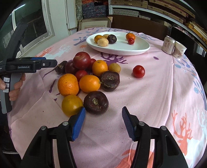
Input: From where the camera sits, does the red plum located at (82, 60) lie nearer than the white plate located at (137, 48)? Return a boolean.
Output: true
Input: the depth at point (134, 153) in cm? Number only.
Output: 8.5
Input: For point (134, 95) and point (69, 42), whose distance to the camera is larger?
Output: point (69, 42)
